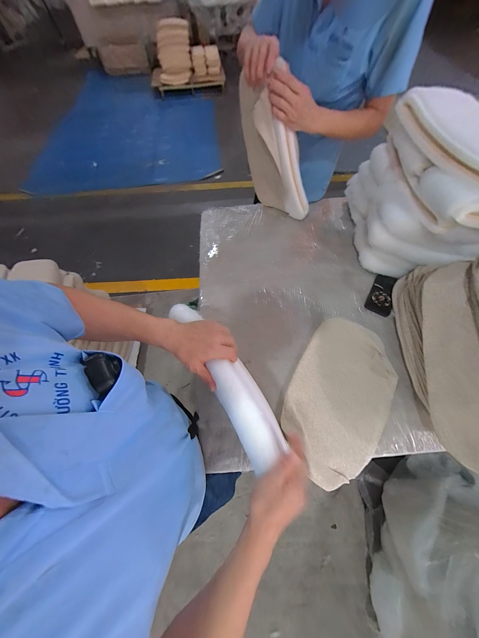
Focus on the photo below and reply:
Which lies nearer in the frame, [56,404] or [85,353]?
[56,404]

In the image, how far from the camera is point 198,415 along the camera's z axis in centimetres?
58.9

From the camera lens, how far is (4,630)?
0.117 metres

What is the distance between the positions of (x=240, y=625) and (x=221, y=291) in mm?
708

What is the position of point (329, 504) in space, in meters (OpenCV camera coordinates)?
(0.464, 0.958, 1.066)

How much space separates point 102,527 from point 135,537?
0.142 feet

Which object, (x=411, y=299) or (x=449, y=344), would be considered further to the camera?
(x=411, y=299)

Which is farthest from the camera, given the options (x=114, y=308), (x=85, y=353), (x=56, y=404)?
(x=114, y=308)

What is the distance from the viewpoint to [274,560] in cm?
97.6

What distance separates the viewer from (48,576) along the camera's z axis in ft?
0.457

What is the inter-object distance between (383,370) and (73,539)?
710mm

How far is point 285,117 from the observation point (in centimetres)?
57.7

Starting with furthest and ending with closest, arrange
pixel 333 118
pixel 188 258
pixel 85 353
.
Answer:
pixel 188 258 > pixel 333 118 > pixel 85 353

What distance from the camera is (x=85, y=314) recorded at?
370mm

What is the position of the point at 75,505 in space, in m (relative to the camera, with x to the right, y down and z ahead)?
(-0.130, 0.148, 0.164)

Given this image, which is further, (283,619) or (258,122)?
(283,619)

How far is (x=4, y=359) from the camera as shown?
18.4 centimetres

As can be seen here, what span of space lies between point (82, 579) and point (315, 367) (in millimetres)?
581

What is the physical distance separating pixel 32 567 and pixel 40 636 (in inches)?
1.40

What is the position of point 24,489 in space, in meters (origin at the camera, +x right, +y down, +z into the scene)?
(-0.144, 0.114, 0.138)

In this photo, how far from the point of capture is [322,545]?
967mm

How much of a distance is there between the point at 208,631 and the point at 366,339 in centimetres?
67.3

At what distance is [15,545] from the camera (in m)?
0.132
